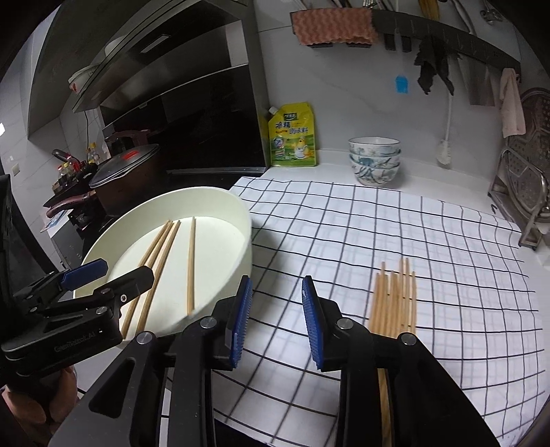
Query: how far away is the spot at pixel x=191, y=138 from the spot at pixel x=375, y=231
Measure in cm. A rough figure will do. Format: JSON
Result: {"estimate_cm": 59}
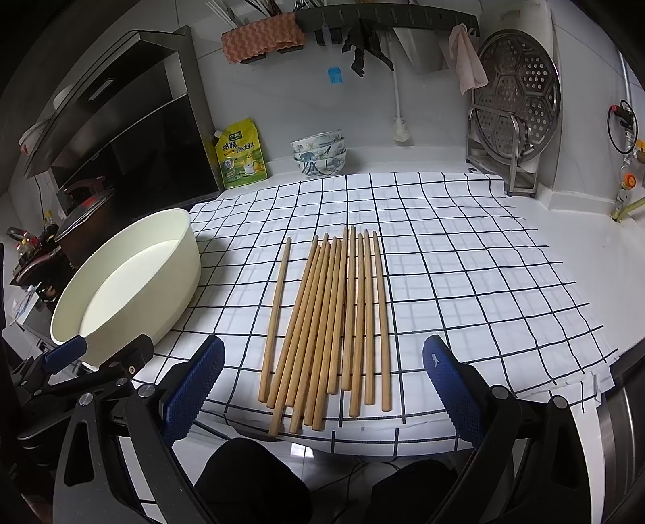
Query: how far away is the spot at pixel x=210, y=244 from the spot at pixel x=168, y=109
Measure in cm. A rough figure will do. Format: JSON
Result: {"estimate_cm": 42}
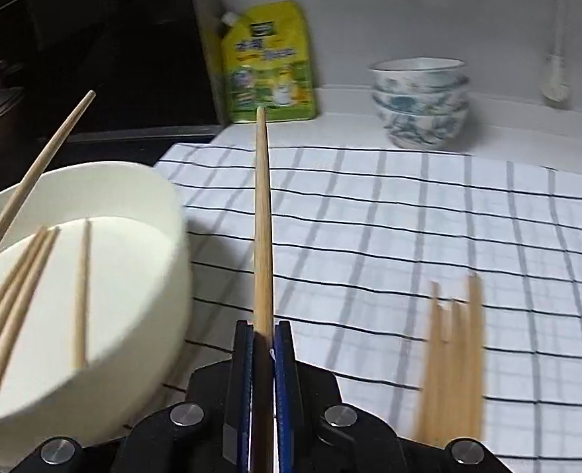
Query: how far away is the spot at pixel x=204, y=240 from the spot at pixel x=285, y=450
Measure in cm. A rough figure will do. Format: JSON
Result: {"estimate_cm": 32}
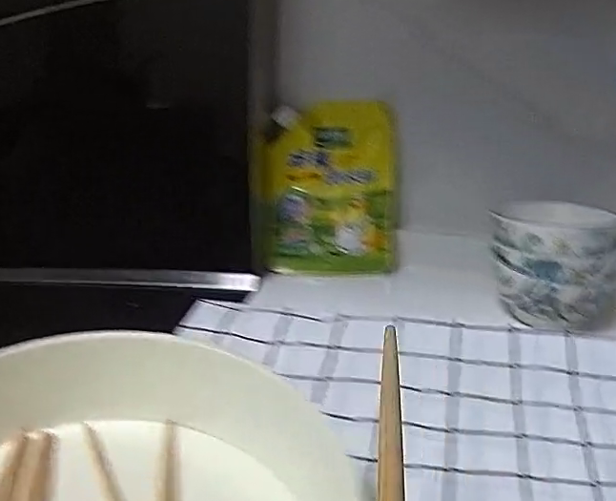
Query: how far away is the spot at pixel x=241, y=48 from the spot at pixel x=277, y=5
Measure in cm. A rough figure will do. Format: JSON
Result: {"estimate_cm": 9}
